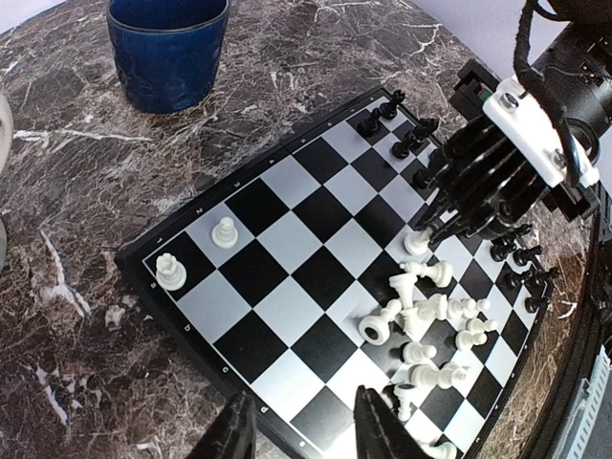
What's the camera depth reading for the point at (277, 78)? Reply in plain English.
Along the camera's viewing axis, the point at (277, 78) is 11.3 inches out.
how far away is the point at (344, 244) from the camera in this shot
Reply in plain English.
The point at (344, 244) lies at roughly 8.6 inches from the camera.
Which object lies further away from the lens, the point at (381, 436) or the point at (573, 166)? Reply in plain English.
In this photo, of the point at (381, 436) and the point at (573, 166), the more distant one is the point at (573, 166).
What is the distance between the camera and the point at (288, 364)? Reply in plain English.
The distance between the lens and the point at (288, 364) is 7.1 inches.
